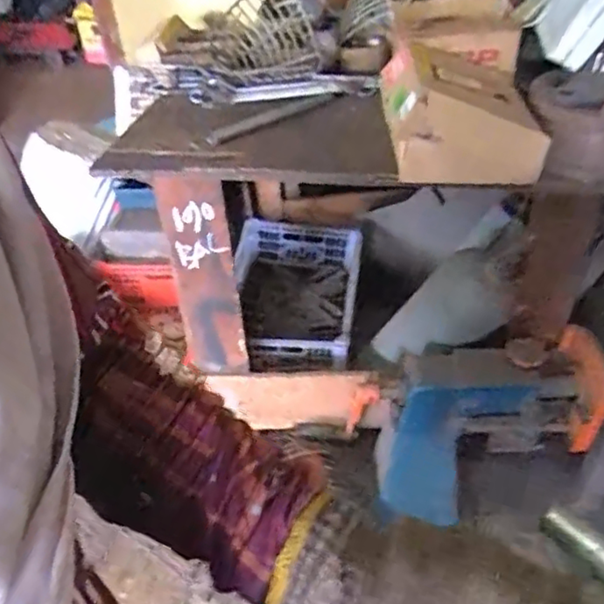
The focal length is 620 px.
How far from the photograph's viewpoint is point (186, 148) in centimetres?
106.9

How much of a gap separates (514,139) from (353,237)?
853 mm

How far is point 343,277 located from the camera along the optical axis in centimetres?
173.4

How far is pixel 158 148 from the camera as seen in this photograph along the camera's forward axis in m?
1.077

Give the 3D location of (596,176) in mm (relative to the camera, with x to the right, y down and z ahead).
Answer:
(487, -208, 1027)

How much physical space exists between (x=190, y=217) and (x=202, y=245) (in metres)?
0.059

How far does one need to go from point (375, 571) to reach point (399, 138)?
0.732m

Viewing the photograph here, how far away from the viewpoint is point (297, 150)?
1.068m

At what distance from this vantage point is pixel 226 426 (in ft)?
1.158

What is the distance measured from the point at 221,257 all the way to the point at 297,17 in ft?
1.897

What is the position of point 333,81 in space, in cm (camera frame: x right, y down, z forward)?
(6.5, -44.8, 126.5)

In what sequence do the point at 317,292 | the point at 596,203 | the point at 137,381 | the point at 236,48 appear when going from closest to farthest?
the point at 137,381 → the point at 596,203 → the point at 236,48 → the point at 317,292

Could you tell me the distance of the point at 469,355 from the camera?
119.2 centimetres

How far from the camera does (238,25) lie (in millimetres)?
1367

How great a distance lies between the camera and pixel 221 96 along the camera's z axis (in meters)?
1.268

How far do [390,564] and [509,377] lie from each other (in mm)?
910

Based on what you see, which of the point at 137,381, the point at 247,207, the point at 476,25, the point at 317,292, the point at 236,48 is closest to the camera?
the point at 137,381

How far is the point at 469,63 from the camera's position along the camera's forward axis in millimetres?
1166

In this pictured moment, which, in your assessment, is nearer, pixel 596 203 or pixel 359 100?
pixel 596 203

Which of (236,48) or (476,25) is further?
(236,48)

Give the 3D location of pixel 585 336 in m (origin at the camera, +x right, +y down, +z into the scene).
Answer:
(0.525, 0.064, 1.152)

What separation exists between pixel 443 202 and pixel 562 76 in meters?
0.684

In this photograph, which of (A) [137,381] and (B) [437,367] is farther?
(B) [437,367]
